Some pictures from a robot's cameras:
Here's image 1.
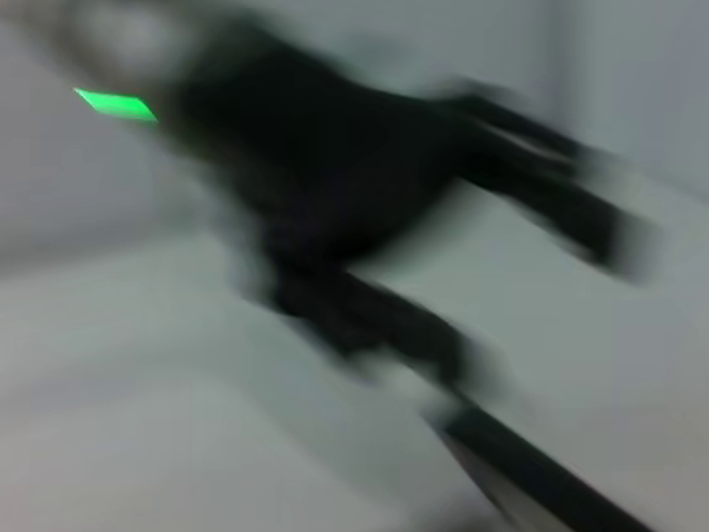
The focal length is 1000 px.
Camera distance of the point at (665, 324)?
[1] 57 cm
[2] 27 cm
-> [1]
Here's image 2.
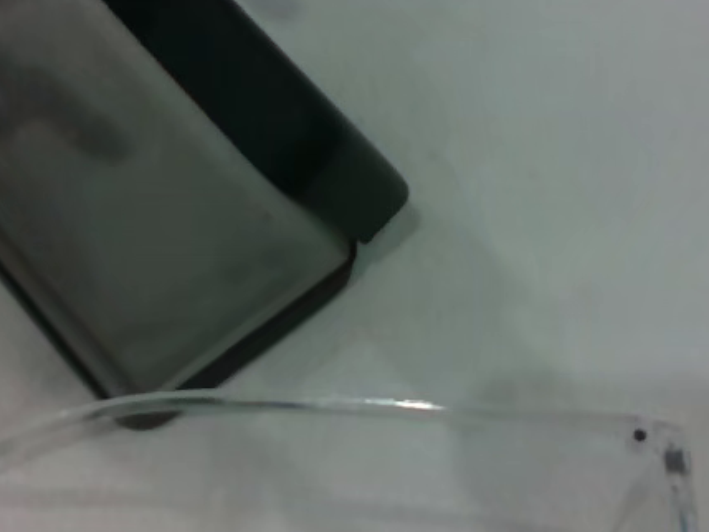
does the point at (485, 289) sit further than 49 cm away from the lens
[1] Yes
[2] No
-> [2]
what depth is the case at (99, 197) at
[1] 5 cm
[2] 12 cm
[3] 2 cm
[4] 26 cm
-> [4]
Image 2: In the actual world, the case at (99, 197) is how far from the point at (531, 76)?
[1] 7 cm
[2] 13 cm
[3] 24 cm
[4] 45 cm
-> [2]
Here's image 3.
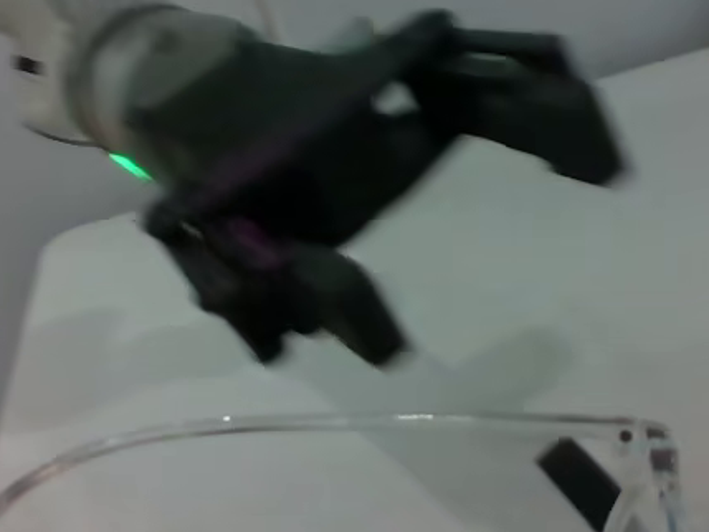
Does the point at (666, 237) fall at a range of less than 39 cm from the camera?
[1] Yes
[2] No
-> [2]
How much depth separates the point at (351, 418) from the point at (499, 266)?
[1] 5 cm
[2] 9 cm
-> [2]
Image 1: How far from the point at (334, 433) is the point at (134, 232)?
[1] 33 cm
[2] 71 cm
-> [1]
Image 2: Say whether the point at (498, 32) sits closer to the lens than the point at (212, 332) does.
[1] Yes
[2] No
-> [2]
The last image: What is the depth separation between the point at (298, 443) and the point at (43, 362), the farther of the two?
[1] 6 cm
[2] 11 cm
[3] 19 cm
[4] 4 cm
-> [2]
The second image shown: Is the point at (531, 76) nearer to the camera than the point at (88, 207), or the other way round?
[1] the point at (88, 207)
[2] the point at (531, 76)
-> [1]
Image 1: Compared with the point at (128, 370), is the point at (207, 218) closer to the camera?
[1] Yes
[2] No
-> [2]
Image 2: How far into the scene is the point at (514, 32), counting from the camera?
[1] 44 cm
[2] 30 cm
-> [2]
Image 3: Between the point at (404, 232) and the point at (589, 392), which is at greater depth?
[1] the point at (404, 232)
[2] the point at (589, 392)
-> [1]
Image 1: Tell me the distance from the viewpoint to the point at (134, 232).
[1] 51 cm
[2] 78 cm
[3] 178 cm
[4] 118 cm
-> [2]
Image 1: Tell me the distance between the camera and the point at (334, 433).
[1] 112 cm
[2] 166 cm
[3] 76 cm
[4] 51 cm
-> [4]
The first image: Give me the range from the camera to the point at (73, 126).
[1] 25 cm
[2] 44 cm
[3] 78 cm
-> [3]
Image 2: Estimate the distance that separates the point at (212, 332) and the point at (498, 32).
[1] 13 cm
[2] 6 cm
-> [1]
